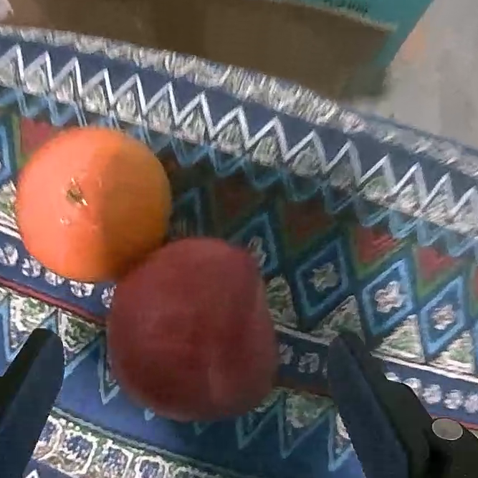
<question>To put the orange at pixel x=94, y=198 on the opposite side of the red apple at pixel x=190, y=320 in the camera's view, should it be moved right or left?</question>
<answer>right</answer>
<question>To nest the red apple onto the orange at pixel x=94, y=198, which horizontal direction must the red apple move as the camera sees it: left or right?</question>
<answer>left</answer>
